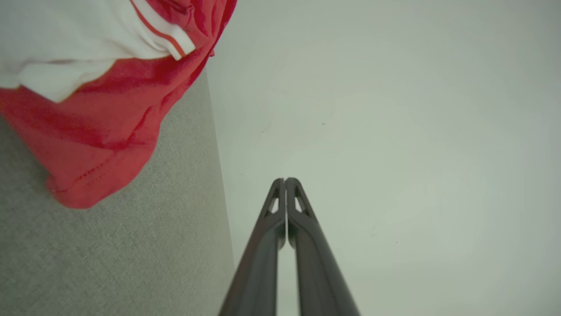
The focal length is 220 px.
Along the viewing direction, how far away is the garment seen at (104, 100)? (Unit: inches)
The garment seen at (104, 100) sits about 4.7 in away.
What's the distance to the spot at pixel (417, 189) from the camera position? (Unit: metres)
The spot at pixel (417, 189) sits about 0.660 m away.
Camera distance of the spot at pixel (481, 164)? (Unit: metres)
Estimated at 0.603 m.
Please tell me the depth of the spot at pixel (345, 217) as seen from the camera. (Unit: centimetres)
Estimated at 73.0 cm.
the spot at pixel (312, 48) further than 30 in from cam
no
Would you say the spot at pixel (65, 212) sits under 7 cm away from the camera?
no
